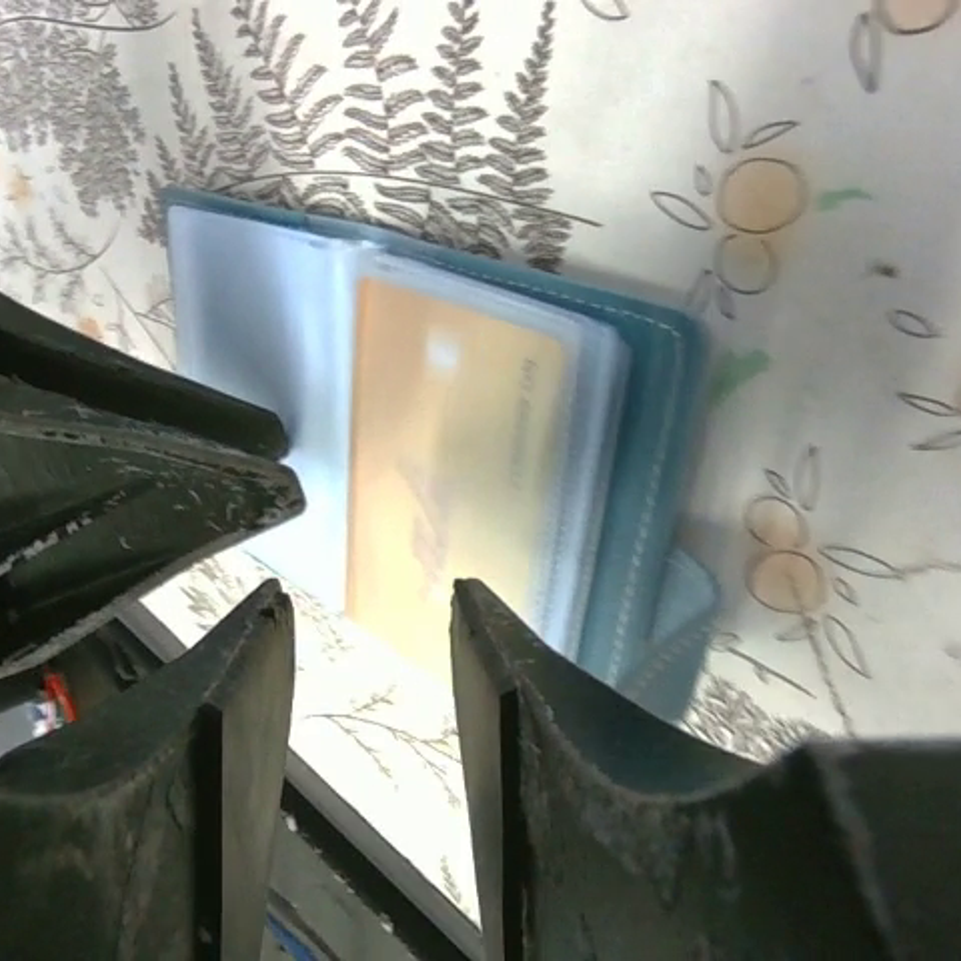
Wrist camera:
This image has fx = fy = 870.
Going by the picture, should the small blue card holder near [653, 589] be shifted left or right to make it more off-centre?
right
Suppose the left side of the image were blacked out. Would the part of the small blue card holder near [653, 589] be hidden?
no
